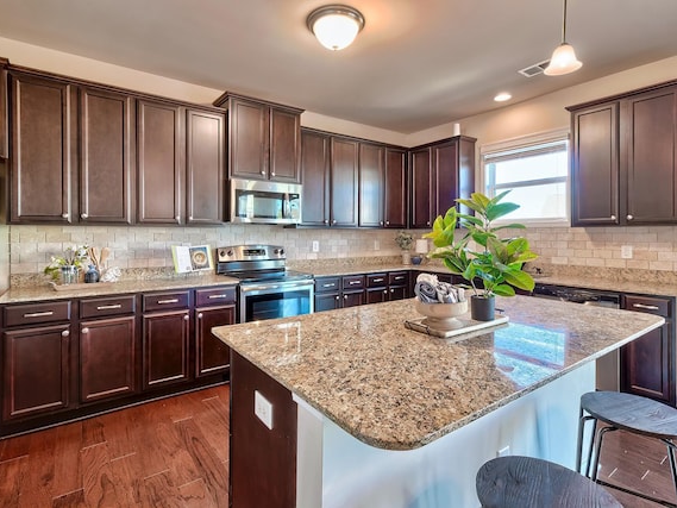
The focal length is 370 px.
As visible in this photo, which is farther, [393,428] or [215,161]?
[215,161]

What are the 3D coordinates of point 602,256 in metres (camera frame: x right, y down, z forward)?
(2.49, 0.02, 3.55)

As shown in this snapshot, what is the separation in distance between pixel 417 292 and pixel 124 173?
2.69 metres

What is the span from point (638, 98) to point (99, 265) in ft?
15.0

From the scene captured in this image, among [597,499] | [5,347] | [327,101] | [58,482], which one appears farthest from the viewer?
[327,101]

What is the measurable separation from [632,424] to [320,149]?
365cm

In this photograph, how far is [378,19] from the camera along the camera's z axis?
8.25ft

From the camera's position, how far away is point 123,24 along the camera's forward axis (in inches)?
102

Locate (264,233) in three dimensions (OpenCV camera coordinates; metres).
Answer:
(-0.83, -0.23, 4.17)

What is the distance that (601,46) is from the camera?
2901 mm

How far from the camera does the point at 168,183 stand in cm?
324

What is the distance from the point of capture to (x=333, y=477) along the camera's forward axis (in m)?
1.05

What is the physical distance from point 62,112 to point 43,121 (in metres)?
0.15

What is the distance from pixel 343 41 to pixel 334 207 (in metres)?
2.16

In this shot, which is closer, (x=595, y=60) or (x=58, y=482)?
(x=58, y=482)

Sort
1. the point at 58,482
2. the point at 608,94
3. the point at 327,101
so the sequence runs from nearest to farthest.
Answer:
1. the point at 58,482
2. the point at 608,94
3. the point at 327,101

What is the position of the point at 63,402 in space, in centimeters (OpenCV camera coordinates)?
(-190, 103, 255)

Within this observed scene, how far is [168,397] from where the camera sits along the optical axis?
119 inches

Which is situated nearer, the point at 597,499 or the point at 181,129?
the point at 597,499

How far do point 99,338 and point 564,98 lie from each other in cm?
468

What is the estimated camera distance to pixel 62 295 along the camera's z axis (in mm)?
2538

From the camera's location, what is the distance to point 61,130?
276 cm

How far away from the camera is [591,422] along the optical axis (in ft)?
6.65
